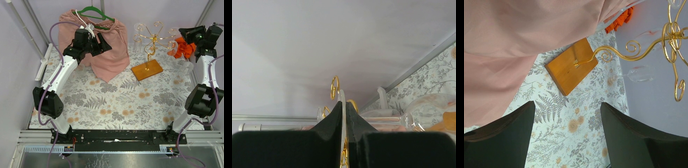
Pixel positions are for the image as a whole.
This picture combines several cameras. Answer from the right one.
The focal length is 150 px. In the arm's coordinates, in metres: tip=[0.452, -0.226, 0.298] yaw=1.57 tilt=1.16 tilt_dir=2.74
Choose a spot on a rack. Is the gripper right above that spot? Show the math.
Rack: pixel (673, 34)
Spot straight below the gripper: (496, 105)
Error right in the image ≈ 0.237 m
Error up in the image ≈ 0.137 m
Image right, in the arm's axes = (cos(yaw), sin(yaw)) = (cos(1.57), sin(1.57)) = (0.001, 1.000)
Image up, in the arm's axes = (-sin(yaw), cos(yaw)) = (-1.000, 0.001)
Move = error right × image right + error up × image up = 0.237 × (0.001, 1.000) + 0.137 × (-1.000, 0.001) = (-0.137, 0.237) m
Goal = tip + move = (0.452, -0.226) + (-0.137, 0.237) = (0.315, 0.011) m
Length of the move = √((-0.137)² + 0.237²) = 0.274 m
Lined up (within 0.02 m)? 0.274 ≥ 0.02, so no
